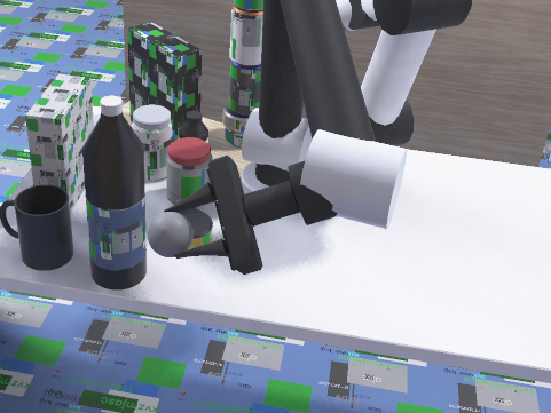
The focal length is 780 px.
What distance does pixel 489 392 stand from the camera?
2.00 m

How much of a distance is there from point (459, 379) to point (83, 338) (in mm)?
968

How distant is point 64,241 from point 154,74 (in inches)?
16.51

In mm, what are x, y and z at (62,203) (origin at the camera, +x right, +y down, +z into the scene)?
(-343, -5, 1245)

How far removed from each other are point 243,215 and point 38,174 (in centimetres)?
52.6

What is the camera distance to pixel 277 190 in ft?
3.06

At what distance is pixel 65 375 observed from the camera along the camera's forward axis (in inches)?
75.88

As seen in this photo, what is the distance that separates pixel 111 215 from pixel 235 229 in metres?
0.28

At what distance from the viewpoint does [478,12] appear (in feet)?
5.83

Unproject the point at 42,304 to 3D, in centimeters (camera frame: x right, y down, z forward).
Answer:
(-63.1, 26.7, 211.4)

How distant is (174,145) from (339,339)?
0.44 meters

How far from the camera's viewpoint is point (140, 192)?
1136mm

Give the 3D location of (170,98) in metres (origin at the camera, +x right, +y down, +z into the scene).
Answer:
(-0.202, -0.206, 1.479)

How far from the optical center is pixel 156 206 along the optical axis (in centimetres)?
139.4

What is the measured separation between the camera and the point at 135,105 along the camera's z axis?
158.5 centimetres

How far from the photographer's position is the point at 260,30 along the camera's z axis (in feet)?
4.68

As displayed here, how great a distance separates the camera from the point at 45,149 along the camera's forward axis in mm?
1275
